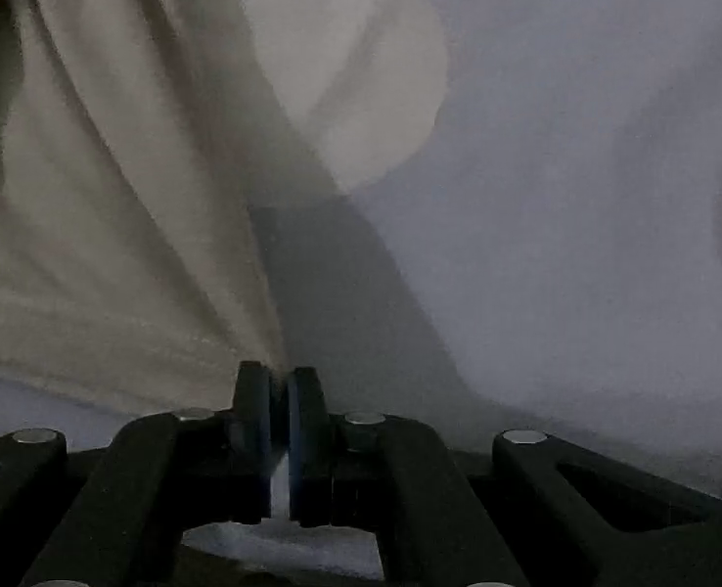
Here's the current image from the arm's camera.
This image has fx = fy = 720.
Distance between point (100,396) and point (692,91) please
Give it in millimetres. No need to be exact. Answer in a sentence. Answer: The actual distance between point (100,396) and point (692,91) is close to 199 mm.
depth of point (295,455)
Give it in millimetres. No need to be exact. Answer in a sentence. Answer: In camera coordinates, point (295,455) has a depth of 98 mm.
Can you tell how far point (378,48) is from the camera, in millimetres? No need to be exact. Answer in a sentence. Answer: Point (378,48) lies at roughly 219 mm from the camera.
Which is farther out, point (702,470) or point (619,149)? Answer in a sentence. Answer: Of point (702,470) and point (619,149), the more distant from the viewpoint is point (619,149).
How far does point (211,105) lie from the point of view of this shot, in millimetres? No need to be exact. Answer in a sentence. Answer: Point (211,105) lies at roughly 207 mm from the camera.
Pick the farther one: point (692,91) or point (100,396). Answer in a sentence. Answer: When point (692,91) and point (100,396) are compared by camera distance, the farther is point (692,91).
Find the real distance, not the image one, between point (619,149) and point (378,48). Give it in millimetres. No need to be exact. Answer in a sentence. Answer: The distance separating point (619,149) and point (378,48) is roughly 80 mm.
